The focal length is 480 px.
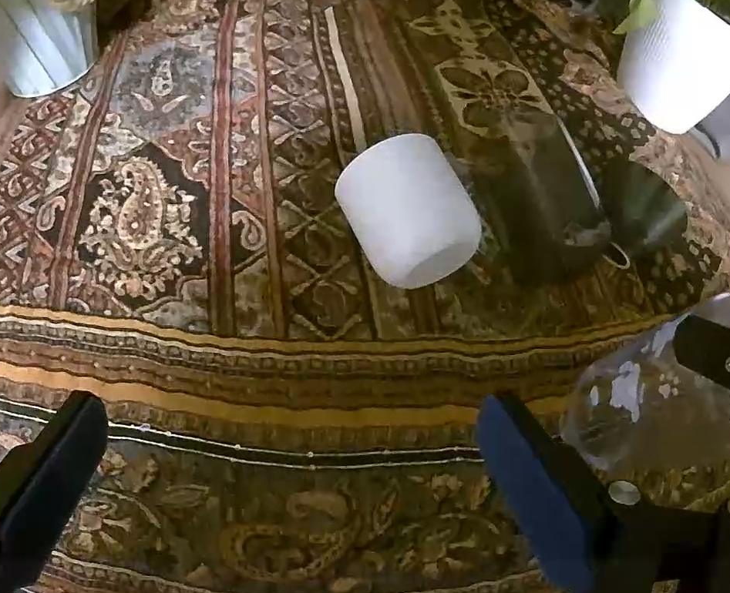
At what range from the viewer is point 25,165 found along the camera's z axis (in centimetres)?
27.6

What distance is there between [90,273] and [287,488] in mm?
168

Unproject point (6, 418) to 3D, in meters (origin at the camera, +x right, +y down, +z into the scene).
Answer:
(-0.193, 0.073, 0.200)

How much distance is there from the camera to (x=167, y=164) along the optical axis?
0.29 m

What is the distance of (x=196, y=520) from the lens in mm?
200

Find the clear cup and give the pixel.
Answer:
(637,410)

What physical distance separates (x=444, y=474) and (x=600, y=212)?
0.556ft

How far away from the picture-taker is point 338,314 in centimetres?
26.1

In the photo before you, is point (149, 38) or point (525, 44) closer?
point (149, 38)

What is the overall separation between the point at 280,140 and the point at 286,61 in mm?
98

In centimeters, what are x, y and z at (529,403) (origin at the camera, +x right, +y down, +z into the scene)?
(9.4, 6.1, 25.4)

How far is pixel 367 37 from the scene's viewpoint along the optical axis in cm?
38.9

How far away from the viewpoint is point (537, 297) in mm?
287

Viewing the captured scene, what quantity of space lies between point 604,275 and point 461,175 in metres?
0.12

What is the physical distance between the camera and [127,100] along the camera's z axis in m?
0.32

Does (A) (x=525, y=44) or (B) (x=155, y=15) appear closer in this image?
(B) (x=155, y=15)

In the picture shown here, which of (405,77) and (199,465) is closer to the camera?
(199,465)

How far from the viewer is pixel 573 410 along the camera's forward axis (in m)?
0.24
